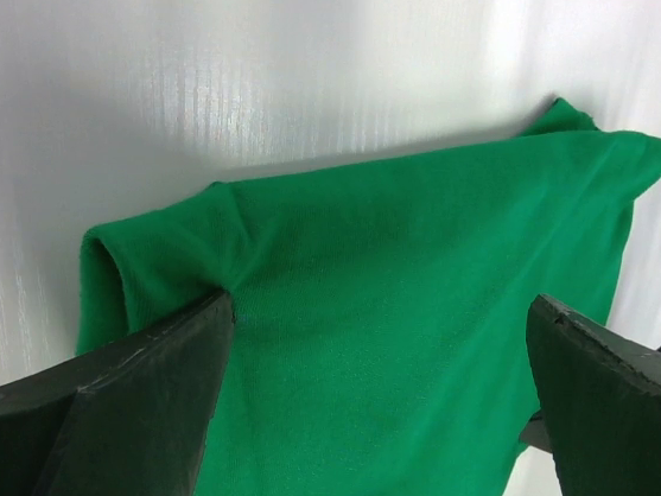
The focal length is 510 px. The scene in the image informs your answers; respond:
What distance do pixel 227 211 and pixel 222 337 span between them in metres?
0.035

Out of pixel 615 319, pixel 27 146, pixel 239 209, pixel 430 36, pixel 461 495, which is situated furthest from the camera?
pixel 615 319

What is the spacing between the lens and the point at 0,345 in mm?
131

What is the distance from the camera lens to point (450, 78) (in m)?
0.184

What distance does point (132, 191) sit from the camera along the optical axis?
0.446 ft

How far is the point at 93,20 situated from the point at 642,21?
0.837ft

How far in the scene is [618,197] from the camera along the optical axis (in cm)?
25.0

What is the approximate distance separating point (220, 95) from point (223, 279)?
50mm

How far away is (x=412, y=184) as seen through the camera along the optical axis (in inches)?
6.82

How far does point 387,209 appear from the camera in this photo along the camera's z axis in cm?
16.8

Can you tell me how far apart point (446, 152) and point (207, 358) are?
110 mm

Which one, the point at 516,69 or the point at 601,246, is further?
the point at 601,246

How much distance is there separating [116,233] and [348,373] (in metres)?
0.092

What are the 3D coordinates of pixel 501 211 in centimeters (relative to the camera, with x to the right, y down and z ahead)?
(6.6, -1.4, 19.2)

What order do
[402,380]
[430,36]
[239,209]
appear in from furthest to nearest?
[402,380], [430,36], [239,209]

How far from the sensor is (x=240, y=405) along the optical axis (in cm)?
16.1

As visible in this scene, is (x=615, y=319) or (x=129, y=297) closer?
(x=129, y=297)

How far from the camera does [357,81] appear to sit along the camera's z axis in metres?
0.162

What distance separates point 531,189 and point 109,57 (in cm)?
15.2

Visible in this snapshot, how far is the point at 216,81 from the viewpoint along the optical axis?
0.452 feet

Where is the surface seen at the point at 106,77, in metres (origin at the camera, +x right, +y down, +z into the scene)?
(-0.052, -0.040, 0.123)

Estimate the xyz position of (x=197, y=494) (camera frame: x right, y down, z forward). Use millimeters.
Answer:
(-40, 75, 160)
